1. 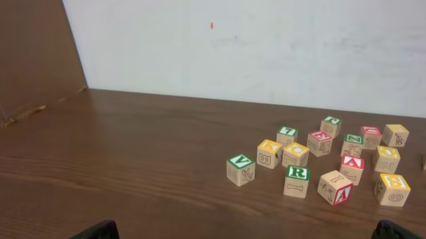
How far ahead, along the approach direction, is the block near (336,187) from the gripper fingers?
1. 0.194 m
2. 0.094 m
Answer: 1
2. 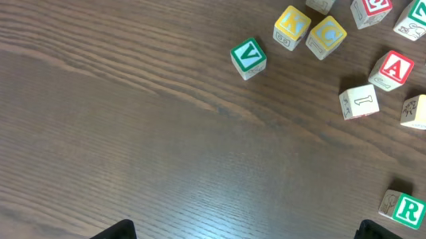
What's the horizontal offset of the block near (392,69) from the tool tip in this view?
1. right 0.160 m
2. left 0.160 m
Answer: 1
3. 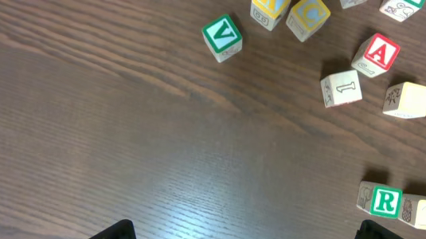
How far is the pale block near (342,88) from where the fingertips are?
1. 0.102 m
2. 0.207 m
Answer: 2
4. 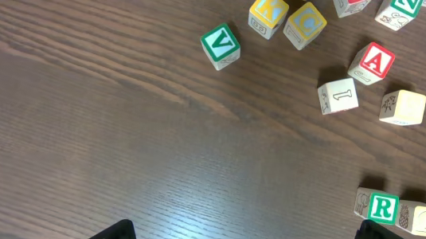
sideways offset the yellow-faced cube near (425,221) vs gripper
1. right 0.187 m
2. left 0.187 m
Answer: 1
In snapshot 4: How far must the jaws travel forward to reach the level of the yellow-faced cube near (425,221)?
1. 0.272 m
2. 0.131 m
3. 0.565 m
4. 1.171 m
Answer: 2
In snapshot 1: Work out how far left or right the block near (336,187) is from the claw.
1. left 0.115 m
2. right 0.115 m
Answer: 2
